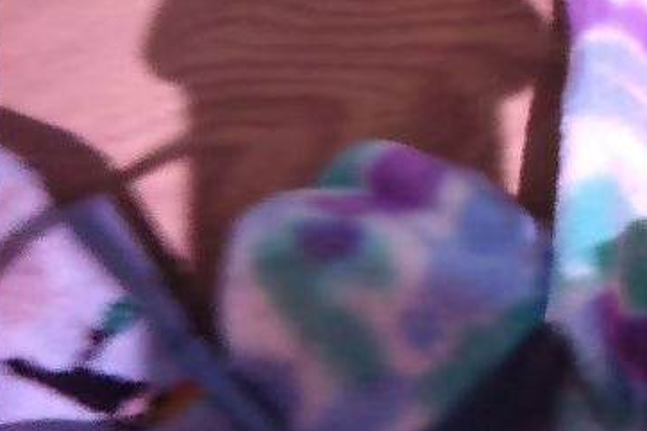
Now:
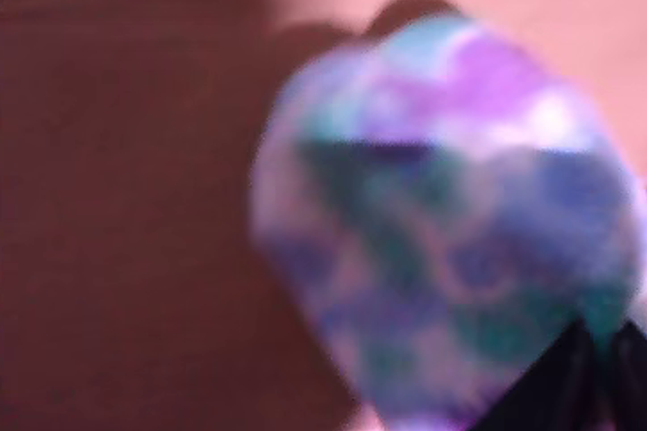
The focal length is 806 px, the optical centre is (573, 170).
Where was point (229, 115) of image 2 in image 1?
out of view
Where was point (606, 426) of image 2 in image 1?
on the gripper
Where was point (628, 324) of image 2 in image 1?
on the gripper
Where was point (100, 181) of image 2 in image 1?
hidden
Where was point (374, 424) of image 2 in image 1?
out of view
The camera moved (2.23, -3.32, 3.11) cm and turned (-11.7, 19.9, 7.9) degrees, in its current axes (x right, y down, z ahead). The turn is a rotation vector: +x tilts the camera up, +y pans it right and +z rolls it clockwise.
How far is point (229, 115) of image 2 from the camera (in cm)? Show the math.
In image 1: out of view, so can't triangulate
Depth by eye: about 16.2 cm
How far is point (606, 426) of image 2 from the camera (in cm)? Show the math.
In image 1: it moves with the camera, so can't triangulate
Depth by eye: about 12.5 cm
